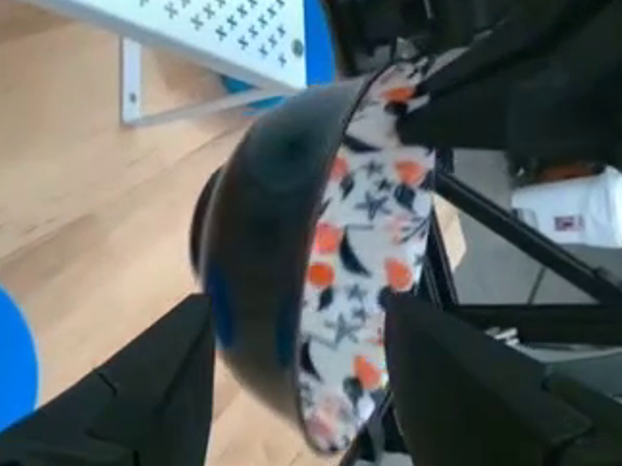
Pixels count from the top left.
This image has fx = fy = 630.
how much the gripper must go left-right, up-down and front-back for touching the top speckled bowl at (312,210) in centimetres? Roughly is fine. Reply in plain English.
=> Head 0 cm to the right, 1 cm up and 4 cm forward.
